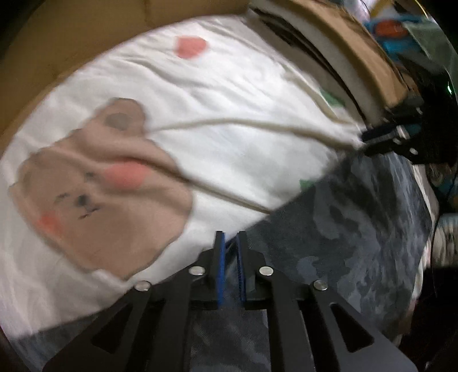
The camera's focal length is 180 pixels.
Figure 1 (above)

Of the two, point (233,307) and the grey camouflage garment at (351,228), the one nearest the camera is point (233,307).
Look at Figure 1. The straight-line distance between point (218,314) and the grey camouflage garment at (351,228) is 165 millimetres.
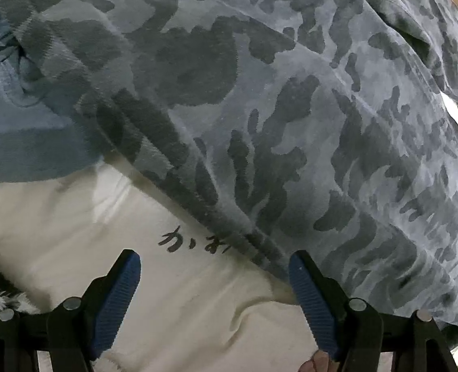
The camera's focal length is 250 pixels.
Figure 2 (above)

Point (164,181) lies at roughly 154 millimetres from the camera.
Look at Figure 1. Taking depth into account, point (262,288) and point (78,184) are 171 millimetres apart.
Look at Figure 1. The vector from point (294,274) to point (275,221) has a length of 51 millimetres.
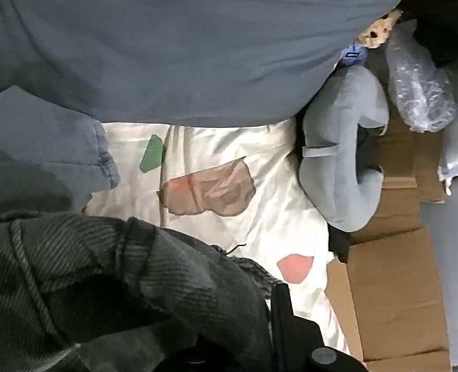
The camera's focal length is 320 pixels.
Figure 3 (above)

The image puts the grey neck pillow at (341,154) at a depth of 433 millimetres.
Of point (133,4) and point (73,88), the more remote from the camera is point (73,88).
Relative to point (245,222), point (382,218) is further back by 203 millimetres.
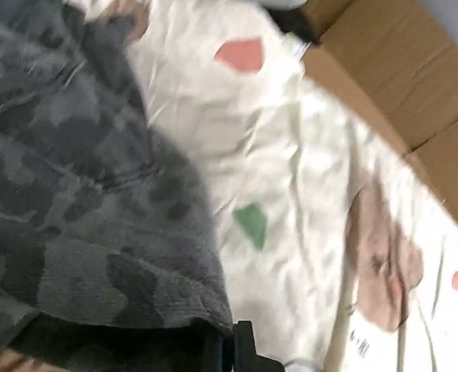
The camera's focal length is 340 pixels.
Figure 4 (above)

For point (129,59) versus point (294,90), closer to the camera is point (129,59).
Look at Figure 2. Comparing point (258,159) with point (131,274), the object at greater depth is point (258,159).
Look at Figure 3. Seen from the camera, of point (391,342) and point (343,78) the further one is point (391,342).
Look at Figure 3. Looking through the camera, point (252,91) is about 375 millimetres away.
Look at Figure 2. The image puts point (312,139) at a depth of 174 millimetres.
